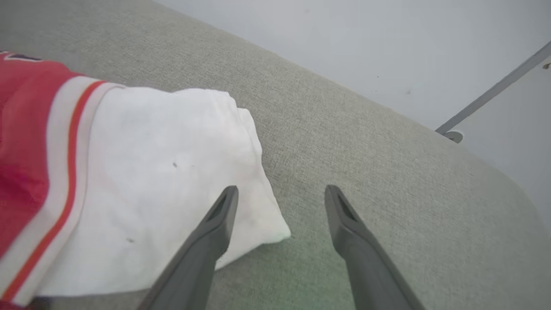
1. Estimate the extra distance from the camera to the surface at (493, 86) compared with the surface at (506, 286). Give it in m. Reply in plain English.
Around 0.159 m deeper.
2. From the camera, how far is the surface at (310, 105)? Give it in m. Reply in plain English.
It's about 0.222 m away.
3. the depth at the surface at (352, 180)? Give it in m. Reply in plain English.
Depth: 0.182 m.
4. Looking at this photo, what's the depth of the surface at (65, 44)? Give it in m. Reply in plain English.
Approximately 0.180 m.
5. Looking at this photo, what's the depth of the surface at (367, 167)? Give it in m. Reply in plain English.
The camera is 0.196 m from the surface at (367, 167).
